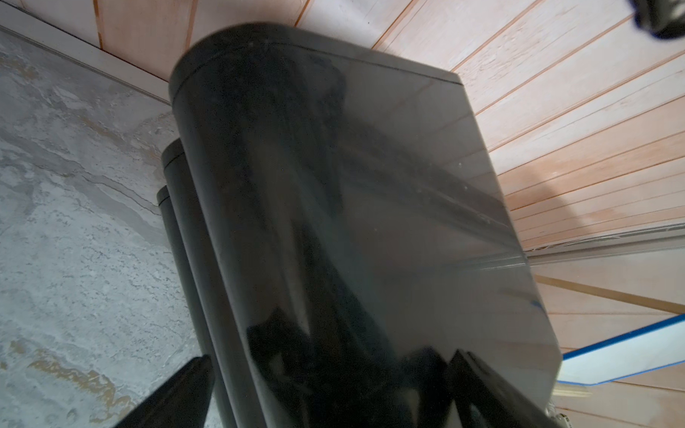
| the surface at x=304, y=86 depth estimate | 10.9cm |
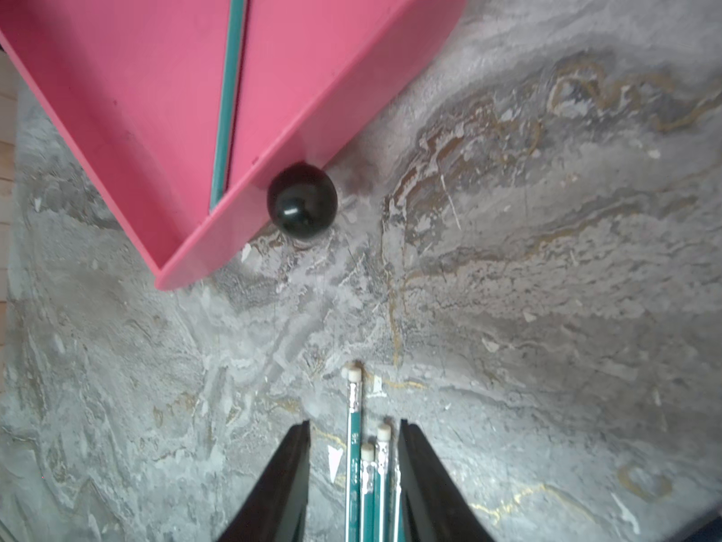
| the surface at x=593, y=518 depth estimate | 11.7cm |
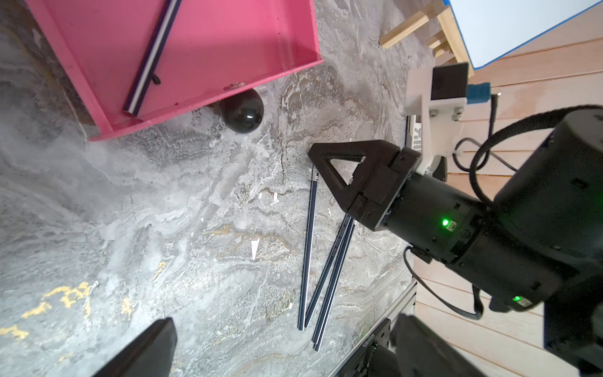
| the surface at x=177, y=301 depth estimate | 16.4cm |
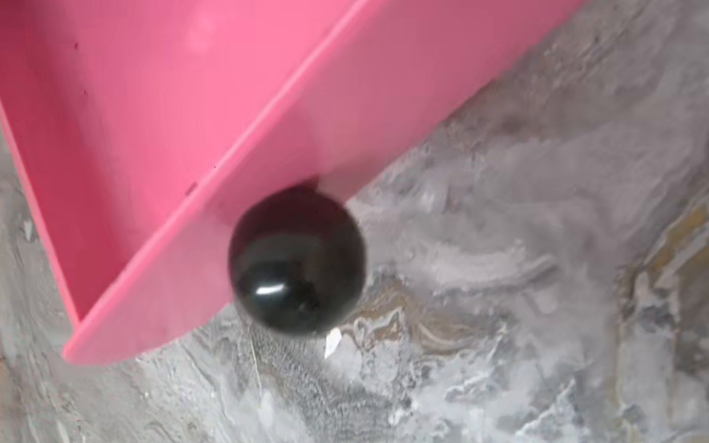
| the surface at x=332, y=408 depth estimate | 20.5cm |
